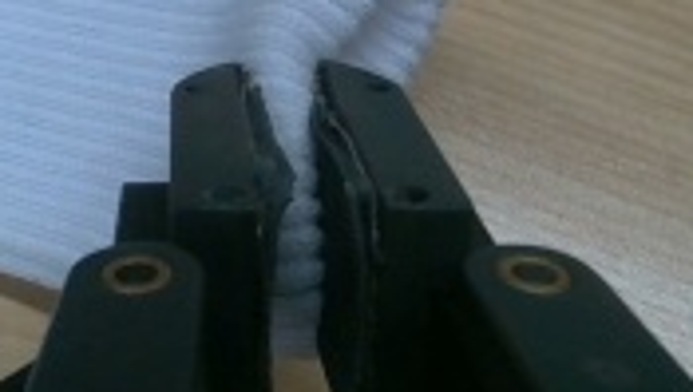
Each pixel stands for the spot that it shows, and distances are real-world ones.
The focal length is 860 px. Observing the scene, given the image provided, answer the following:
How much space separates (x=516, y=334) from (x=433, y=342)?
0.042 feet

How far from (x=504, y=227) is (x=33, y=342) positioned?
0.232 feet

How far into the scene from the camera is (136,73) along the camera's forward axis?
0.384 ft

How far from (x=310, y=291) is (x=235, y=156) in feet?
0.056

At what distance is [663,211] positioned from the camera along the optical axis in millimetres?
139

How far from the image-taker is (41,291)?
111 millimetres

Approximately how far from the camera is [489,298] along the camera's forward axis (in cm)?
7.2

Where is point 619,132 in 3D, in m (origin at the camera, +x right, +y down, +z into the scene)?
(0.042, -0.010, 0.142)

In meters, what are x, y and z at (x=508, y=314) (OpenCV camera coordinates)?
(0.012, 0.009, 0.070)

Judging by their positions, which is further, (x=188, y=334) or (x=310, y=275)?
(x=310, y=275)

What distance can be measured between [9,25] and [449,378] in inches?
3.36

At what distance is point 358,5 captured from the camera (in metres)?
0.120

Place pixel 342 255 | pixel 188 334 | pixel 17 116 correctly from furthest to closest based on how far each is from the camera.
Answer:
pixel 17 116 → pixel 342 255 → pixel 188 334

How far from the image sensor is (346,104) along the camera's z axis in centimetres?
9.2

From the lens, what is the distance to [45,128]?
0.381 ft

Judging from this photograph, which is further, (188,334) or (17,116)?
(17,116)

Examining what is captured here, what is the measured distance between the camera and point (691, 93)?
0.145 metres

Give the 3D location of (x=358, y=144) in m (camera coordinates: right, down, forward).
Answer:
(0.001, -0.005, 0.086)

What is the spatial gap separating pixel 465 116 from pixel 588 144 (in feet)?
0.062

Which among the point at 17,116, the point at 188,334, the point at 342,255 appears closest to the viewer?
the point at 188,334

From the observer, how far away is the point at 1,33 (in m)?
0.124

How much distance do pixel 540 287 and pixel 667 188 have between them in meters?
0.073

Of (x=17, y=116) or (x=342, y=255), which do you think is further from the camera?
(x=17, y=116)
